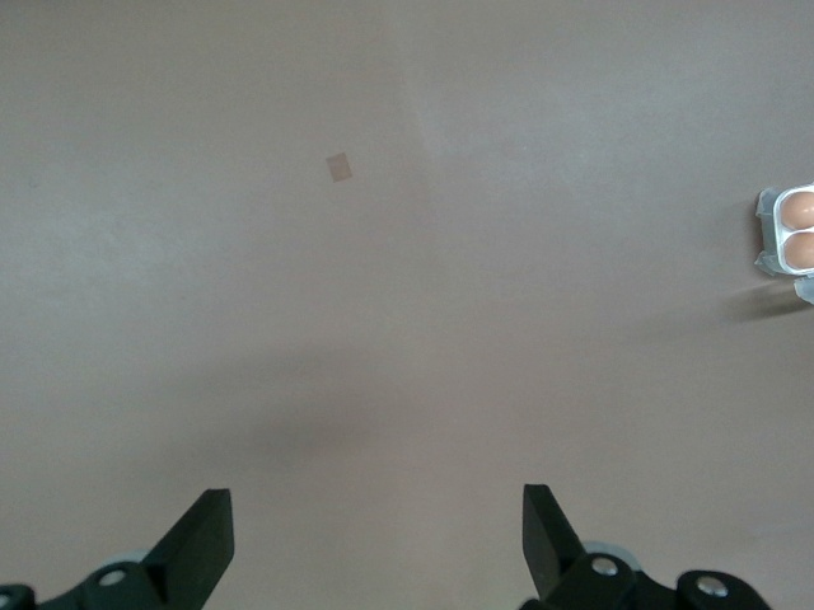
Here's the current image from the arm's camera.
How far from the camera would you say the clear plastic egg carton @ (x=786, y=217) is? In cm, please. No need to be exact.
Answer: Somewhere near 55 centimetres.
